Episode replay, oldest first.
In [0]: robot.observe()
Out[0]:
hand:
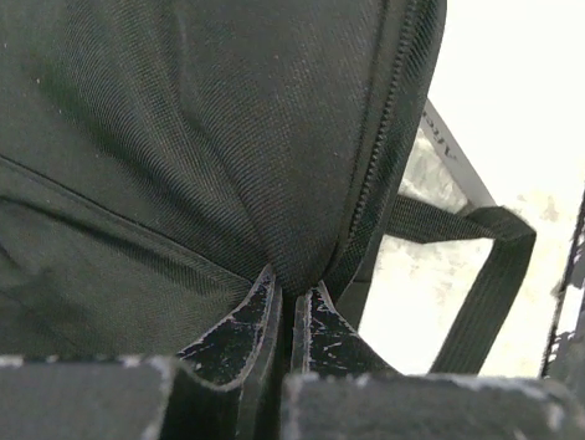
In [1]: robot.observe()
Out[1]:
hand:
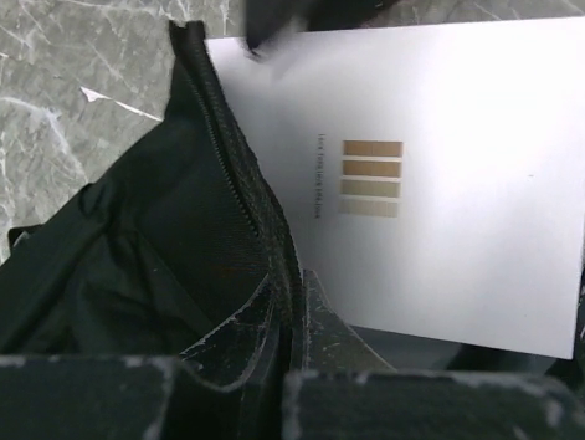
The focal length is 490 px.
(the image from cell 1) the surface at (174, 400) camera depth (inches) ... 1.5
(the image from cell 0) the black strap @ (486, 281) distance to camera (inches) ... 11.3
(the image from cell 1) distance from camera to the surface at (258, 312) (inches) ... 4.1
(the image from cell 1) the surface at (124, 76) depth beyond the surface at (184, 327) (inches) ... 4.6
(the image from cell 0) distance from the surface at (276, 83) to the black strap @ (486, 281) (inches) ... 8.7
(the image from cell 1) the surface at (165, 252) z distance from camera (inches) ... 12.8
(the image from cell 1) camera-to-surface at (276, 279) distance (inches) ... 4.9
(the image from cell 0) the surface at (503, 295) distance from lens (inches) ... 11.2
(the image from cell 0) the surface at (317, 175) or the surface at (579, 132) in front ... surface at (317, 175)
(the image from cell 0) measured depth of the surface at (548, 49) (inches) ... 9.9
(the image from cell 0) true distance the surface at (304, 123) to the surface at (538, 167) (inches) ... 7.2
